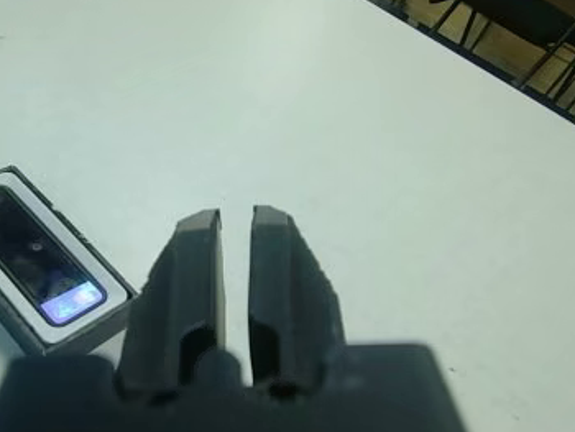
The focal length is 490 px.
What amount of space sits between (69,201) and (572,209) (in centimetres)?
41.6

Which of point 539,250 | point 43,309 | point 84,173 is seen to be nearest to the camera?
point 43,309

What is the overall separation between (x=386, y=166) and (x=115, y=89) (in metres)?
0.223

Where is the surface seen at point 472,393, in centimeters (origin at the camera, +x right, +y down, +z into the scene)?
(10.0, 9.7, 27.4)

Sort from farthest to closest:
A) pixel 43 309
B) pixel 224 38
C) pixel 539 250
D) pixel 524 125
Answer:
pixel 524 125 > pixel 224 38 > pixel 539 250 > pixel 43 309

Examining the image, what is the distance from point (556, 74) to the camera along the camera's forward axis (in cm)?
247.4

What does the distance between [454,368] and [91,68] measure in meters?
0.332

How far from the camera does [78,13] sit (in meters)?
0.425

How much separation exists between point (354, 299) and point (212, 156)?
140 mm

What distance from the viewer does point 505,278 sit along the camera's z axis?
1.167 feet

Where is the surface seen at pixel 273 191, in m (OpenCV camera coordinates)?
(-0.010, -0.017, 0.340)

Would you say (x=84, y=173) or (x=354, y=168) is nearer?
(x=84, y=173)

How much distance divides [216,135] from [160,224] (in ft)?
0.348

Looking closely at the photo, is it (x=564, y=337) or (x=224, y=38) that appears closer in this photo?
(x=564, y=337)

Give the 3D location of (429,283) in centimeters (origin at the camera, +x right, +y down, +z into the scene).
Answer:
(9.2, 4.4, 32.7)

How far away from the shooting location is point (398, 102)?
497 millimetres

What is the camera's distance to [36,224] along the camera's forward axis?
0.226 metres

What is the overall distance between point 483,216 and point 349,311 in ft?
0.575

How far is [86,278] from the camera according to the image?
0.215 m

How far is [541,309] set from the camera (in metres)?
0.345

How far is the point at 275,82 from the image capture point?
449 millimetres

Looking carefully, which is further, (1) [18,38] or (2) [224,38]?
(2) [224,38]

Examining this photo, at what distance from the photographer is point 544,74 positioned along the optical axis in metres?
2.493
